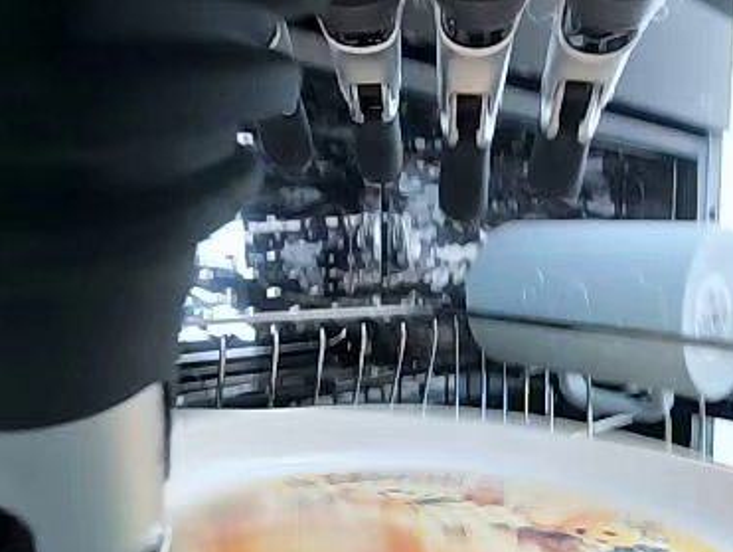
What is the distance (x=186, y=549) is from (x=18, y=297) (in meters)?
0.161

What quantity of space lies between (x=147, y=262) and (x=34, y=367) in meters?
0.014

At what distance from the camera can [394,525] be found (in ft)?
0.688

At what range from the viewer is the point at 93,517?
7.2cm

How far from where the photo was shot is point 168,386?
73 millimetres

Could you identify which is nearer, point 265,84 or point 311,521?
point 265,84

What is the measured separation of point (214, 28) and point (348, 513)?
0.193m

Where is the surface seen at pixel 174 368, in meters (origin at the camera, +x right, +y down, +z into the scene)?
(-0.022, 0.011, 0.075)

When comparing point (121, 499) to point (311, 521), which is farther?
point (311, 521)

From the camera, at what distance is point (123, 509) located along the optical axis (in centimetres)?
7.4

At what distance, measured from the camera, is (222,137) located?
0.063m

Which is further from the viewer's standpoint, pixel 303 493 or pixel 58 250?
pixel 303 493

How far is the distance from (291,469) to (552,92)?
0.566 feet

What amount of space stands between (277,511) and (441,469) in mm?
76

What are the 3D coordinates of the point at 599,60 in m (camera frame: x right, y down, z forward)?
(0.053, -0.049, 0.137)

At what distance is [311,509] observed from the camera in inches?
8.75

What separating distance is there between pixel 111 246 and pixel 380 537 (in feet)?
0.556

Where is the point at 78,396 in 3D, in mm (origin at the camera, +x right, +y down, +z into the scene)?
(-28, 12, 64)

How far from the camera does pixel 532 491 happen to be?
0.741 ft

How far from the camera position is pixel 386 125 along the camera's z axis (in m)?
0.175

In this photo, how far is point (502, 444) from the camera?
26.6cm
